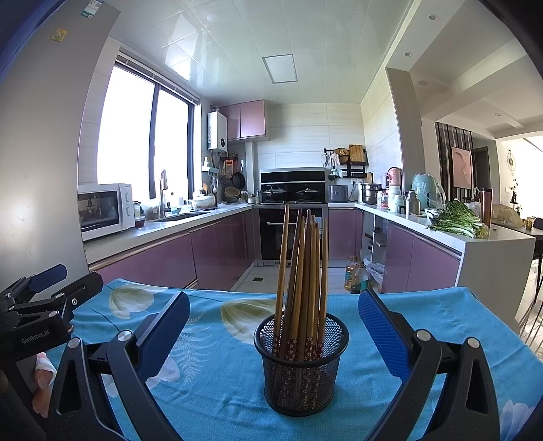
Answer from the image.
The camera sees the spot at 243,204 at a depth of 261 cm.
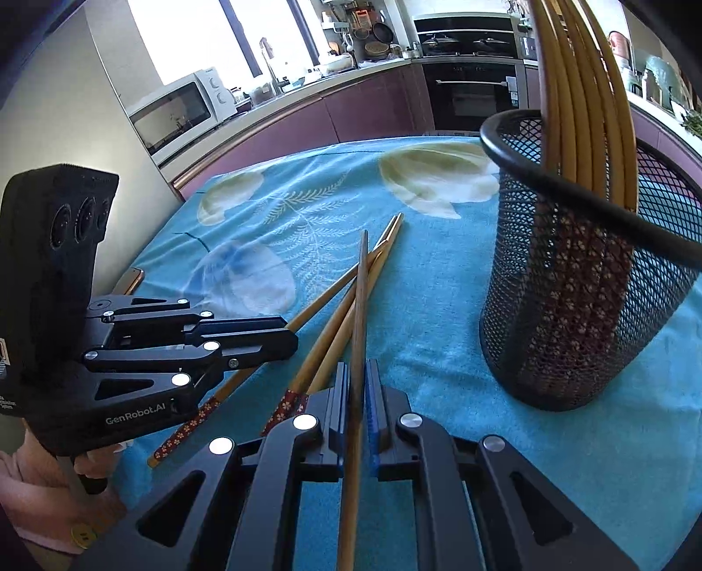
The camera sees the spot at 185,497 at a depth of 5 cm.
